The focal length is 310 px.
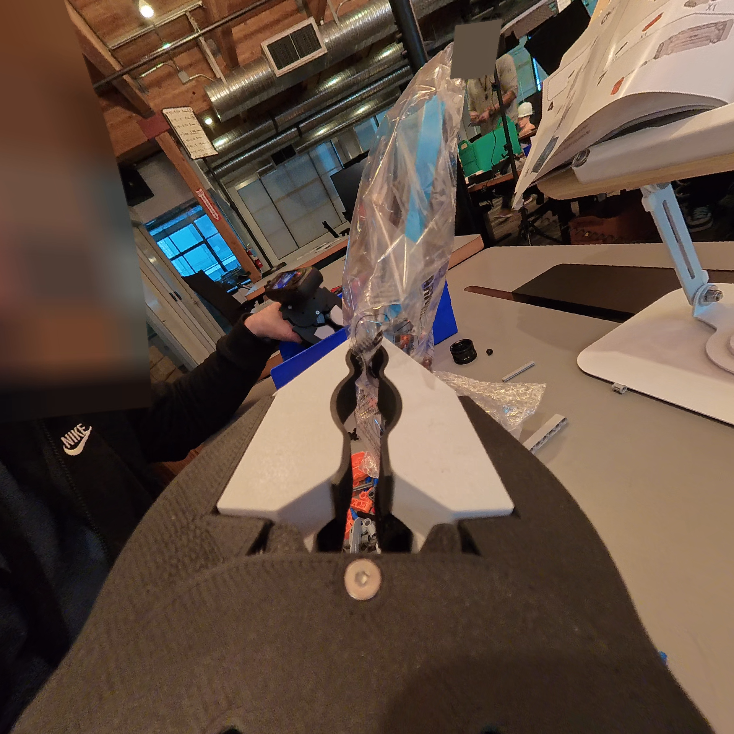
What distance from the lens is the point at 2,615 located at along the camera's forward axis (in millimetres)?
236

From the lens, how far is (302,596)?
47 mm

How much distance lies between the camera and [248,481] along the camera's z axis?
0.225 ft

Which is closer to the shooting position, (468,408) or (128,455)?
(468,408)

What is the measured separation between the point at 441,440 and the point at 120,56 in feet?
17.859

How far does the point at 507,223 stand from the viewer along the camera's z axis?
3541 mm

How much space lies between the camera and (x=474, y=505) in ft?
0.212

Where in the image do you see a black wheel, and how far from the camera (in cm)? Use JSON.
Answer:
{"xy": [462, 351], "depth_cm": 39.2}

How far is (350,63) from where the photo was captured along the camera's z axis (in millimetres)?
4834

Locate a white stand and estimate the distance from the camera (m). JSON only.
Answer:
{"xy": [655, 357], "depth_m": 0.269}

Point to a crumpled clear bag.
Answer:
(496, 393)

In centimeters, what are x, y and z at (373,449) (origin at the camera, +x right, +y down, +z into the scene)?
(0.4, 4.4, 16.5)

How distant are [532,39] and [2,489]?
7.421 ft

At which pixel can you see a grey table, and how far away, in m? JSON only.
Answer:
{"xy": [595, 496], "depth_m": 0.206}

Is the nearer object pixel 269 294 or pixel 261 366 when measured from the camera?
pixel 269 294

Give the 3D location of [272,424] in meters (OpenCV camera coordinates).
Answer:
(-0.026, 0.016, 0.084)

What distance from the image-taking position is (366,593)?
2.05 inches

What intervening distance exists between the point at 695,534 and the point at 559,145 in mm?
256

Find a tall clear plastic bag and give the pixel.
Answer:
(405,206)

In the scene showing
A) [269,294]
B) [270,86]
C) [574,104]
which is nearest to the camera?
[574,104]

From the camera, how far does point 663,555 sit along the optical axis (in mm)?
168

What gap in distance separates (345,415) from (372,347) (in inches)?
1.21

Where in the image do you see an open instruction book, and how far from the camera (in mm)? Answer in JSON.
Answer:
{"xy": [635, 79], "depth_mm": 169}
